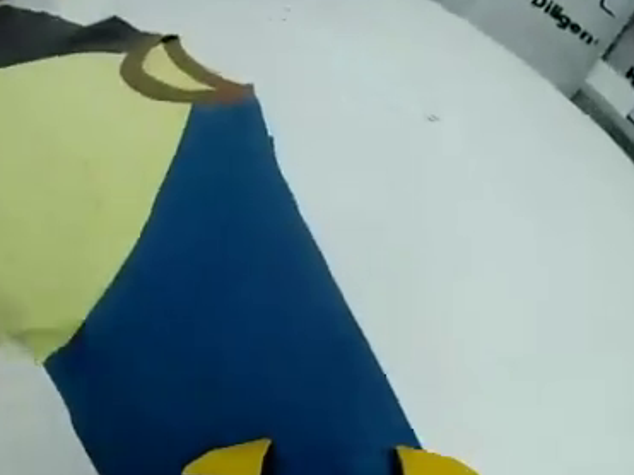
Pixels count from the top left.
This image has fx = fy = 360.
What distance separates the blue sleeve at 228,334 from the camera? (in cm) Round it. Leave out the unit.
=> 15
What distance separates the white tabletop at 510,265 from the camera? (in cm) Round it. Leave out the unit.
=> 23
What distance separates the spot at pixel 248,217 from the camera? (in cm) Round it. Leave out the unit.
=> 18
What distance separates the spot at pixel 41,156 from the camera? (in cm) Round it. Leave out the unit.
=> 18
What distance separates the spot at pixel 69,76 from the camera? (in cm) Round it. Leave out the unit.
=> 23
What distance separates the spot at pixel 99,79 from the camera? (in cm) Round it. Leave out the unit.
=> 23
